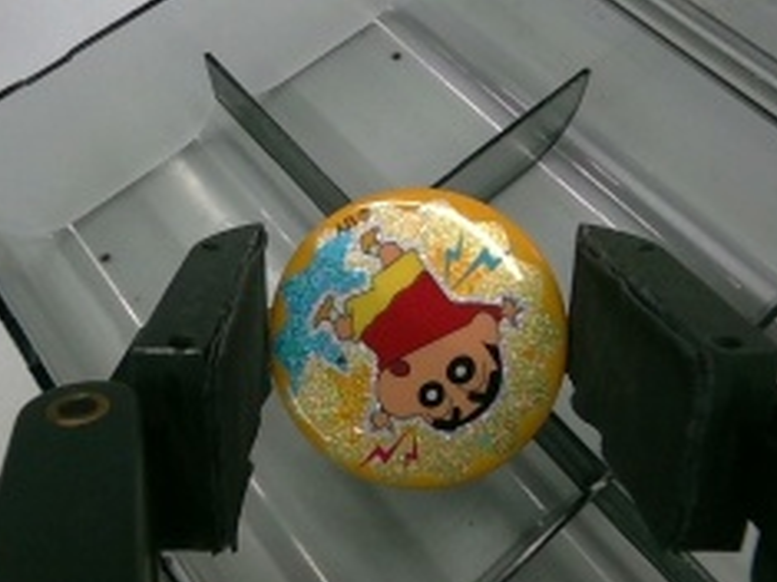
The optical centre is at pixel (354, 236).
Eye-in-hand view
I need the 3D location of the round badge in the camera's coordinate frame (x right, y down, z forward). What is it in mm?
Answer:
(8, 10, 89)
